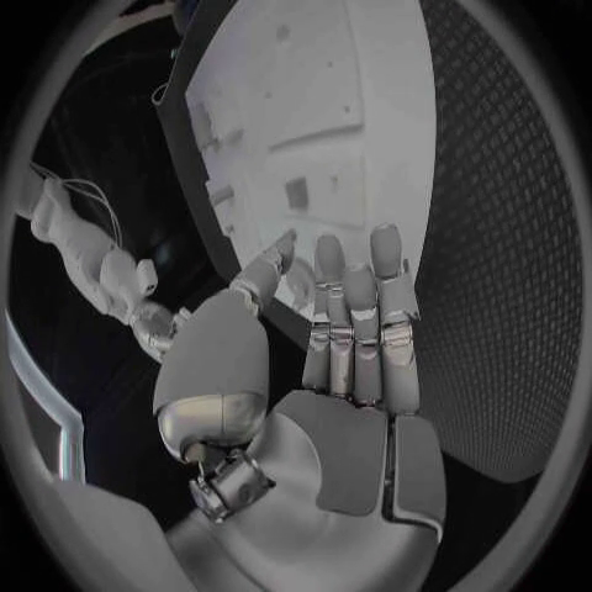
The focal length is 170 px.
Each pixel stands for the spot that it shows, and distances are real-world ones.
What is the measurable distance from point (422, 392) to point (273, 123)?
1.074 ft

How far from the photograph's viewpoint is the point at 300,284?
0.23 metres

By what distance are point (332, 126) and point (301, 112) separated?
0.102 ft

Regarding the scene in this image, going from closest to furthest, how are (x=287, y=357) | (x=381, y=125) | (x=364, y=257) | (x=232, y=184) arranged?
(x=381, y=125), (x=364, y=257), (x=232, y=184), (x=287, y=357)

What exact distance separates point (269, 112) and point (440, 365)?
286 mm

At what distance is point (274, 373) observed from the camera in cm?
73.8

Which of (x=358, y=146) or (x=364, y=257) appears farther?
(x=364, y=257)

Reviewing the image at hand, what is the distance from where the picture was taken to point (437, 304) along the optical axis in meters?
0.13

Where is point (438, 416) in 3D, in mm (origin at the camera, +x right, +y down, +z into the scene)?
(224, 155, 192)

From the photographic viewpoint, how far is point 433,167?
79 millimetres

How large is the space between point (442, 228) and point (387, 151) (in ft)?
0.20

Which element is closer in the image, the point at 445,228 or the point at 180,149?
the point at 445,228

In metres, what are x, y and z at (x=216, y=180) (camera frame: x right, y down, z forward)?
(-0.147, -0.165, 0.255)

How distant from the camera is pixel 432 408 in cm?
19.4

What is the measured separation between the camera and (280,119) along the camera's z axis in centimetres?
12.5

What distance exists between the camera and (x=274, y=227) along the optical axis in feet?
0.75

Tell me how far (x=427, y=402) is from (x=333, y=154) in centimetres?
28.8

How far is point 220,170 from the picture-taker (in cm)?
24.7

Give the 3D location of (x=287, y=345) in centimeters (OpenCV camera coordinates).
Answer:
(-5.6, 19.6, 82.4)

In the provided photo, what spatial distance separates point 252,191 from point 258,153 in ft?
0.17

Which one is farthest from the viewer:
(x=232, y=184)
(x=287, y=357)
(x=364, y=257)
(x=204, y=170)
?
(x=287, y=357)

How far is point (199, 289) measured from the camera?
4.127ft

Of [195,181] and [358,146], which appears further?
[195,181]
